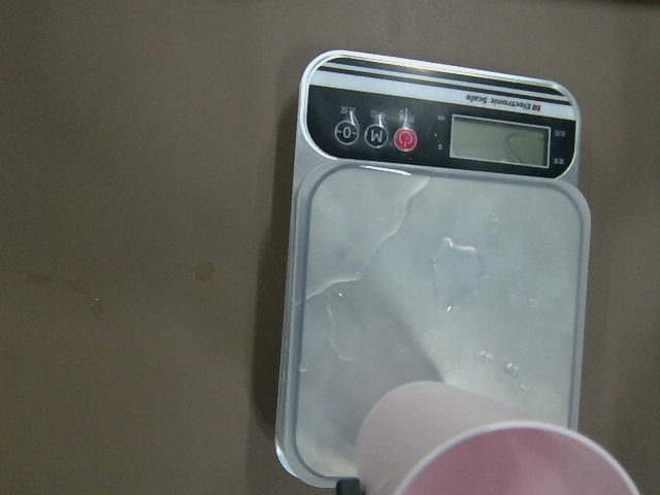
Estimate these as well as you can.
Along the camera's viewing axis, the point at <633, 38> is 28 centimeters out.
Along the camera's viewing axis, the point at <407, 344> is 22 centimeters out.
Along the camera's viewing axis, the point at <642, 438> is 28 centimeters out.
